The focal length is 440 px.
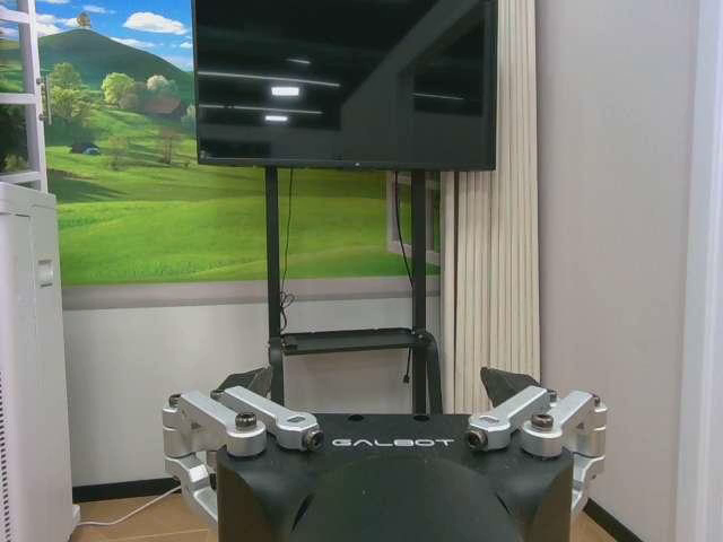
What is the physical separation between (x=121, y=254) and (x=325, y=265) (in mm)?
699

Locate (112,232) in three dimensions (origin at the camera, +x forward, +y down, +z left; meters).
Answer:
(1.484, -0.143, 0.820)

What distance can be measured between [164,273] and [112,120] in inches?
21.08

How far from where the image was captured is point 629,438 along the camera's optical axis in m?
1.28

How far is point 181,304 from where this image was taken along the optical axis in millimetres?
1543

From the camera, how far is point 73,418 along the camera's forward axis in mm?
1509

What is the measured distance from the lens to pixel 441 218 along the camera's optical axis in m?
1.61

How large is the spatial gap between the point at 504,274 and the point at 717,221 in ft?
2.21

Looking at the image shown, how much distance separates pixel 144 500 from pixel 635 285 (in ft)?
5.71

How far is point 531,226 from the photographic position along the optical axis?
160.1 cm

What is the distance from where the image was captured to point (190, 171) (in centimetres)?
151.3

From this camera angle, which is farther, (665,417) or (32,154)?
(32,154)

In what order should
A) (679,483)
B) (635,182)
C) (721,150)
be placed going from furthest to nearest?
(635,182) > (679,483) > (721,150)

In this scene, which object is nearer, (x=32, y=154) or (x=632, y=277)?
(x=632, y=277)

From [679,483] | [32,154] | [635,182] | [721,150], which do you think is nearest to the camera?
[721,150]

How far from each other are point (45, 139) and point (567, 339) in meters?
1.86

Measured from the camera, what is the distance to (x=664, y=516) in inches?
46.28

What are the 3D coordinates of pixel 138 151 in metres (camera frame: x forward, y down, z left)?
(1.479, -0.413, 0.730)

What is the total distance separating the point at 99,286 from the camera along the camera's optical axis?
1.49m

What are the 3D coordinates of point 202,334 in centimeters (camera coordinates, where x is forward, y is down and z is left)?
(156.4, 21.4, 54.1)

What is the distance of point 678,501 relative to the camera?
1.11 meters

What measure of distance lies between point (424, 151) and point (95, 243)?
113.2 cm

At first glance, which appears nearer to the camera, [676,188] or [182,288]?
[676,188]
